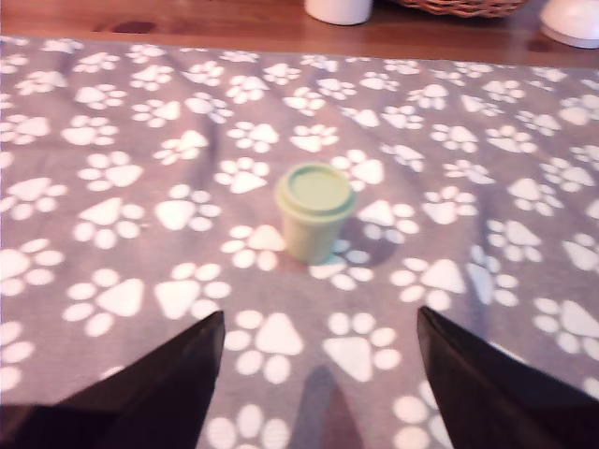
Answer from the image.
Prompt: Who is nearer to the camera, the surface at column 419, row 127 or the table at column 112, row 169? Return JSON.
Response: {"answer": "table at column 112, row 169"}

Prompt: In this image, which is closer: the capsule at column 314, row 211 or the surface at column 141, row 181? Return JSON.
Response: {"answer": "capsule at column 314, row 211"}

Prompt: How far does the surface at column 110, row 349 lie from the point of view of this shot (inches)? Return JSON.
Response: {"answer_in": 6.8}

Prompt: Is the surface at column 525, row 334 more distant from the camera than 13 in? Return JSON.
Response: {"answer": false}

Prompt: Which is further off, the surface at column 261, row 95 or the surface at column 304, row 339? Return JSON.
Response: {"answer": "surface at column 261, row 95"}

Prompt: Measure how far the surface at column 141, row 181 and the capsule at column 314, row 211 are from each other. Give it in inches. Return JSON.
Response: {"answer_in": 4.5}

